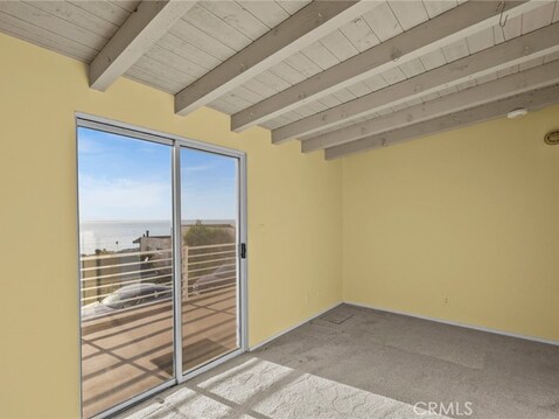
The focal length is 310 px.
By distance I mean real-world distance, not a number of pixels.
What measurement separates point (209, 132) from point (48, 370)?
2106mm

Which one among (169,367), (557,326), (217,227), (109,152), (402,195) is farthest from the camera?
(402,195)

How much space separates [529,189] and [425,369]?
7.72 feet

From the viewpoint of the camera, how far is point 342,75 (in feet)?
7.42

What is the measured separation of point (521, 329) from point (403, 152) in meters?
2.47

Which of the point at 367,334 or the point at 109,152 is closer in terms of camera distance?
the point at 109,152

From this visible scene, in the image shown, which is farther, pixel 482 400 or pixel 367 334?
pixel 367 334

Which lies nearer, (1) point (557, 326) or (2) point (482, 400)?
(2) point (482, 400)

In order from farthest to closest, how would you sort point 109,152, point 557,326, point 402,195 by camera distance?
1. point 402,195
2. point 557,326
3. point 109,152

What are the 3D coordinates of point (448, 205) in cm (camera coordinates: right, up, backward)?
(213, 5, -426)

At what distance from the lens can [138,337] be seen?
2421 mm

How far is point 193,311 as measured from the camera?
114 inches

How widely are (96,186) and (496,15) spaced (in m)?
2.55

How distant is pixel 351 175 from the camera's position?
4.97m

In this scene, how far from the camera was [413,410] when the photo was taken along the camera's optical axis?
7.66 feet

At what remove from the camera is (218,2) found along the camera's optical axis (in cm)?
151

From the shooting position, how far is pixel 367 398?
8.02 feet

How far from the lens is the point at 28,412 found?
1588 millimetres

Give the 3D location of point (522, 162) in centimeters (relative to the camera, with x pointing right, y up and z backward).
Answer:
(268, 52, -383)

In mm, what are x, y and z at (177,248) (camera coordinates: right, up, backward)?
(-843, -316, -2468)

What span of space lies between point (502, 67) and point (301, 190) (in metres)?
2.27

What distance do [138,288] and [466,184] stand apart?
13.0 ft

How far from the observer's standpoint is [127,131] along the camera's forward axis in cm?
215
